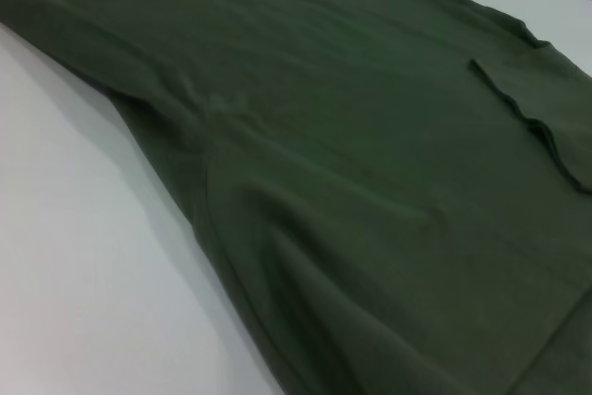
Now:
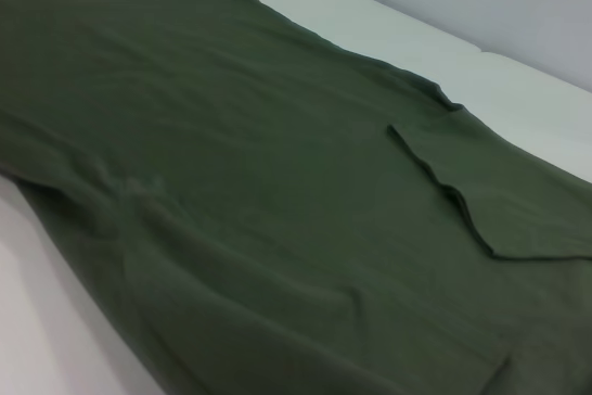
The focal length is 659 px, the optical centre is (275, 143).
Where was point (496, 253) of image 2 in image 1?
[583, 187]
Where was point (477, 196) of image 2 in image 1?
[564, 132]
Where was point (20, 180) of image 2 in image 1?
[111, 91]
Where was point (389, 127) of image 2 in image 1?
[471, 62]
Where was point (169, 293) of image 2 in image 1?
[256, 200]
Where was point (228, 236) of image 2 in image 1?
[310, 153]
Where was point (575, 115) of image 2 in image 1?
out of view
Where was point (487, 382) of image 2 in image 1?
[574, 305]
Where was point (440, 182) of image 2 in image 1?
[525, 116]
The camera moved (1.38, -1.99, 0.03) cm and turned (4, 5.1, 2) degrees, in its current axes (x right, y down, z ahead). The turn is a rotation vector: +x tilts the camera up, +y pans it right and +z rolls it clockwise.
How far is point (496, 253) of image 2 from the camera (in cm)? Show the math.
Same point in image 1: (583, 187)
Lens distortion: small
Corrected for the turn = (583, 187) rotated by (-4, -5.1, -2) degrees = (518, 222)
Parallax in y = 222 - 253 = -31 px
Pixels from centre = 222 - 143 = 79 px
Depth = (focal length * move down - pixels from centre * move ahead) / parallax = (659 * (-1.99) - 79 * 0.03) / (-31) = (-1311.41 - 2.37) / (-31) = -1313.78 / (-31) = 42.4 cm
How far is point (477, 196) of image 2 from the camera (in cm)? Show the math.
Same point in image 1: (564, 132)
Lens distortion: small
Corrected for the turn = (564, 132) rotated by (-4, -5.1, -2) degrees = (497, 169)
Parallax in y = 169 - 196 = -27 px
Pixels from centre = 169 - 143 = 26 px
Depth = (focal length * move down - pixels from centre * move ahead) / parallax = (659 * (-1.99) - 26 * 0.03) / (-27) = (-1311.41 - 0.78) / (-27) = -1312.19 / (-27) = 48.6 cm
